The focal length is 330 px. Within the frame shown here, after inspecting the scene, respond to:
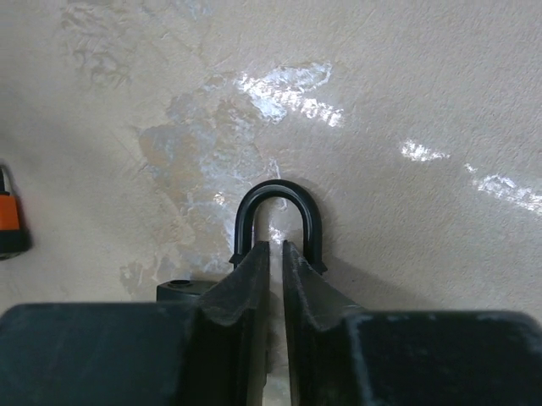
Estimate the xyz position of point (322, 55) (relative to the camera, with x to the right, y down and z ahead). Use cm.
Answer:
(2.0, -6.9, 14.9)

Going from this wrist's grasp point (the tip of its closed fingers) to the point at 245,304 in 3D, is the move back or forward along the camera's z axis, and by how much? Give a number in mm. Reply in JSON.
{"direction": "back", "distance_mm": 72}

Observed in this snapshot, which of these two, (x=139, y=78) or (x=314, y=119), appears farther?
(x=139, y=78)

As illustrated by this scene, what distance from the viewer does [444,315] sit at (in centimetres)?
3.3

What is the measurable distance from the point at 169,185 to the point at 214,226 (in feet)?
0.119

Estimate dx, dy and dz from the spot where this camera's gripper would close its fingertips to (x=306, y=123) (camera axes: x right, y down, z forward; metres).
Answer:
(0.015, -0.057, 0.004)

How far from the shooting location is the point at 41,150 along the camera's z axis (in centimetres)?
22.7

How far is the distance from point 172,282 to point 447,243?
0.437ft

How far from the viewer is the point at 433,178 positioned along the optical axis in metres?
0.134

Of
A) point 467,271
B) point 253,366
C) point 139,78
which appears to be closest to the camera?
point 253,366

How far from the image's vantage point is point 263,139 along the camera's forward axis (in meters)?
0.162

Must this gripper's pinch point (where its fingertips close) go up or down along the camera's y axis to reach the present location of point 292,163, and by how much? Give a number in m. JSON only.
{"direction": "up", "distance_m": 0.039}

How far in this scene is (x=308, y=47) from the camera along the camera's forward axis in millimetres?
151

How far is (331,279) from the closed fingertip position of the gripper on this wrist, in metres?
0.030

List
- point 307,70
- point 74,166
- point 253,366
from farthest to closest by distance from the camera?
point 74,166 → point 307,70 → point 253,366

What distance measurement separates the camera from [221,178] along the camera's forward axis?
17.3cm

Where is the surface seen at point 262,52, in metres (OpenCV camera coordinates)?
(-0.007, -0.075, 0.159)

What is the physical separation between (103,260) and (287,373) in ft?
0.436

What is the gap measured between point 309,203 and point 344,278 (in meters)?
0.038

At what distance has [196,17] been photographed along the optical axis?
0.173 m

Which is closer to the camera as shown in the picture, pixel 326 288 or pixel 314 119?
pixel 326 288

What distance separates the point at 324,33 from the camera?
5.81 inches

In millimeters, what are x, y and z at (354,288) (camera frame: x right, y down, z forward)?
(34, 36, 149)

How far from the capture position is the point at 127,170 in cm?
19.7

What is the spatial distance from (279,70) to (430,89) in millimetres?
68

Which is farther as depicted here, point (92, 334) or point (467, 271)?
point (467, 271)
